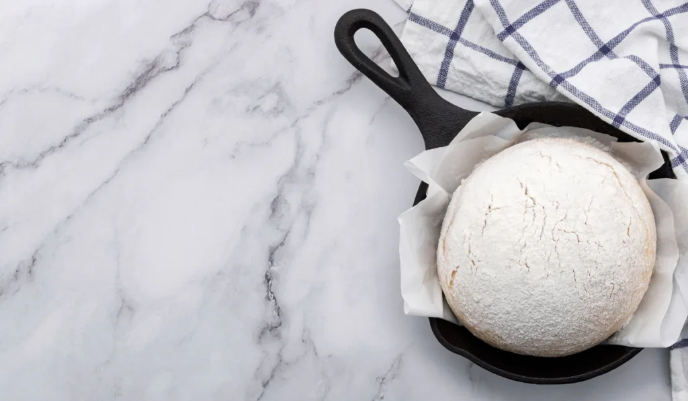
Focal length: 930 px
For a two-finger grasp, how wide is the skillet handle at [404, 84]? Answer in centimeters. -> 3.7
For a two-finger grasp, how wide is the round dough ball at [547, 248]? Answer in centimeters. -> 18.4
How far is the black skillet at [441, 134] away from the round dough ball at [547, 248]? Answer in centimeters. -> 15.0
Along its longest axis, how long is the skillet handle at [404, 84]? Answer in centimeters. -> 14.9
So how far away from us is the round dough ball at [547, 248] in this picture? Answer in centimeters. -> 75.1
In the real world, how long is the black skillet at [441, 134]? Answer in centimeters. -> 38.0
